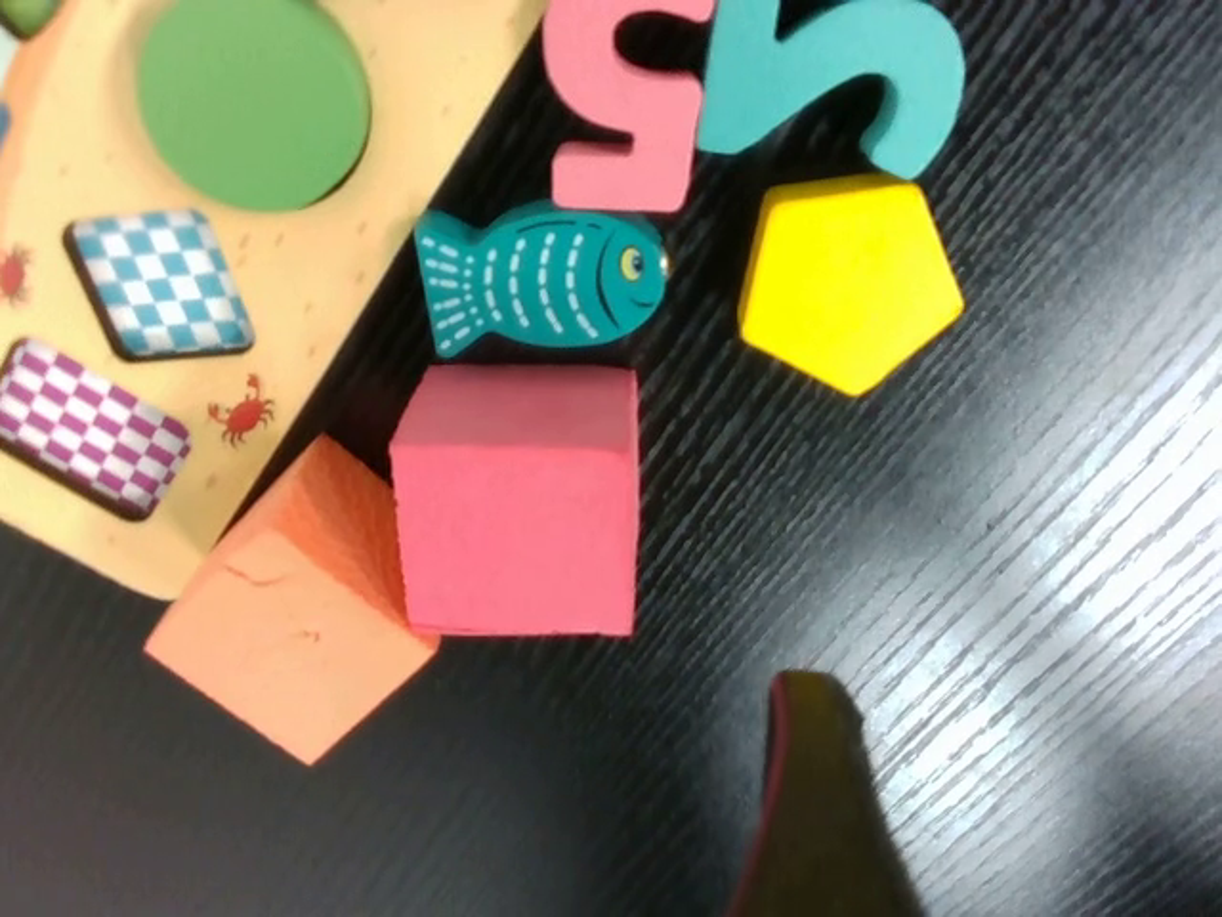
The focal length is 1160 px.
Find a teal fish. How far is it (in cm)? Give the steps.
Position in the image: (545, 281)
Edges: (423, 285), (666, 266)
Size in the image = √((666 - 423)² + (285 - 266)²) = 244 px
Real size ≈ 3.9 cm
Distance from the camera = focal length · real size / size in the image = 1160 · 3.9 / 244 = 18.5 cm
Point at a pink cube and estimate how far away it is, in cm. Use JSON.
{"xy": [518, 497], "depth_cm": 17.8}
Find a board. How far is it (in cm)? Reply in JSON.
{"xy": [327, 287], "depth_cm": 19.5}
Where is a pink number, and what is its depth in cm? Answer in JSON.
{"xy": [621, 98], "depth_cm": 17.5}
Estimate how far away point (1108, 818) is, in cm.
24.3
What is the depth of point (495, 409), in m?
0.19
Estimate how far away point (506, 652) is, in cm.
23.2
